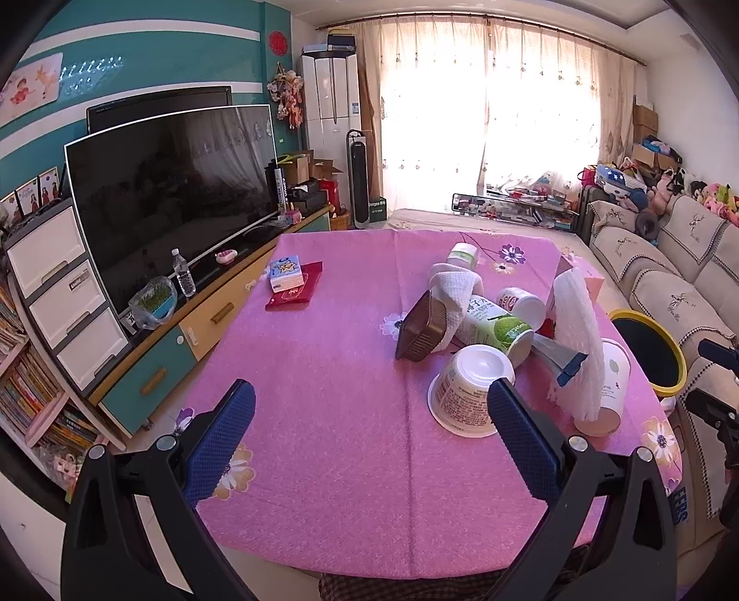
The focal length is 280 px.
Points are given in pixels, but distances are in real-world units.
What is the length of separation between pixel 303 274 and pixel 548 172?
9.341 ft

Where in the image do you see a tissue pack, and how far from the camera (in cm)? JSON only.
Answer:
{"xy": [287, 274], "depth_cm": 43.2}

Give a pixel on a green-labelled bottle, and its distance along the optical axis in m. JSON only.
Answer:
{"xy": [499, 328], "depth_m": 0.268}

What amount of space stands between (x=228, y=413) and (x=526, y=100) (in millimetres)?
3050

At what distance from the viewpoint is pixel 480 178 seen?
248.2cm

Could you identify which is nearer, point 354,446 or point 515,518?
point 515,518

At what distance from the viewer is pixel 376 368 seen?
0.306m

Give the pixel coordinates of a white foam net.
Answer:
(575, 338)

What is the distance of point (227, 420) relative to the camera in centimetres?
8.4

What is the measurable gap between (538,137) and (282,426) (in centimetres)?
301.5

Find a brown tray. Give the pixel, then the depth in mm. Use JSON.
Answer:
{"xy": [423, 331], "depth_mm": 276}

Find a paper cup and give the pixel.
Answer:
(610, 393)

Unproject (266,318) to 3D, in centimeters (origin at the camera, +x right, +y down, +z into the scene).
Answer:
(-14.3, 2.0, 38.8)

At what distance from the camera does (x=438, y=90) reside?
208.1 cm

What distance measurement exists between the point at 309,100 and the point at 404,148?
1053 millimetres

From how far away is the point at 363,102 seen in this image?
7.302ft

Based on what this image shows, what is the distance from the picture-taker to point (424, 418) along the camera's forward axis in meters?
0.249

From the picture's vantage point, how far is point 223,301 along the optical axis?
1.255 m

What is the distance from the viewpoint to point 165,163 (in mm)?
1010

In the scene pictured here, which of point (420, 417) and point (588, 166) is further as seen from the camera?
point (588, 166)

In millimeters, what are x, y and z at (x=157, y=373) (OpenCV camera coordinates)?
(-862, 285, 913)

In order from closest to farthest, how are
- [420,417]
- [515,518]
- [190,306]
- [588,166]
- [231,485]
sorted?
[515,518] → [231,485] → [420,417] → [190,306] → [588,166]

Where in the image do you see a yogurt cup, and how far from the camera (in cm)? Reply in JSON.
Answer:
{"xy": [471, 393], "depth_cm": 21.8}
